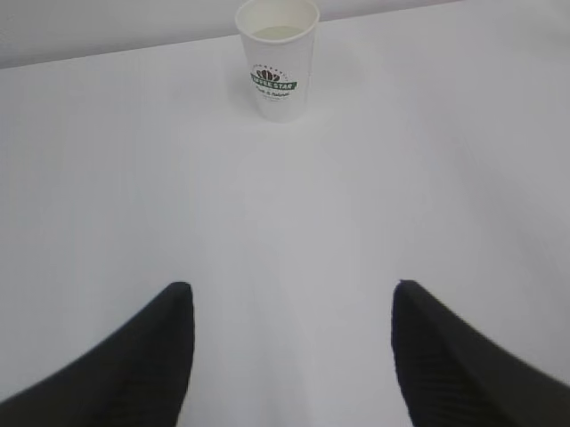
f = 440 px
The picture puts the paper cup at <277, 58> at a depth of 434mm.
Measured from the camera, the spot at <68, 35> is 605mm away.
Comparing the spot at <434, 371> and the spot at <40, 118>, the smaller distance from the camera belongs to the spot at <434, 371>.
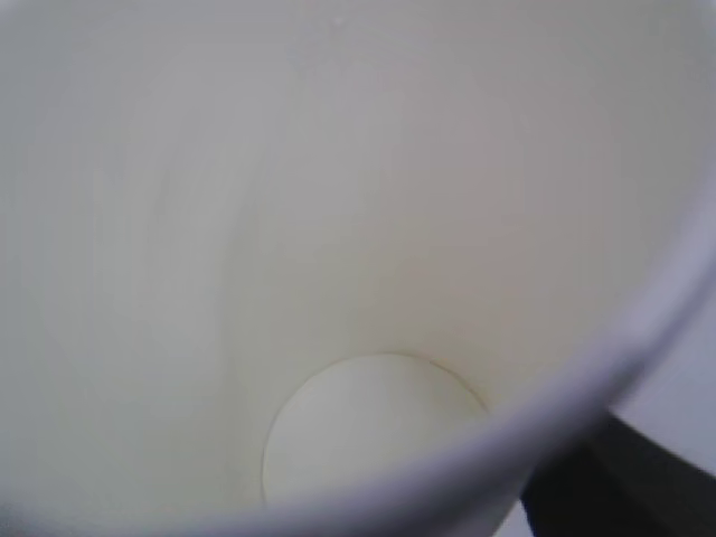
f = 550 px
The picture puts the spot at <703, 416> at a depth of 234mm.
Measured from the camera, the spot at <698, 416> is 234mm away.
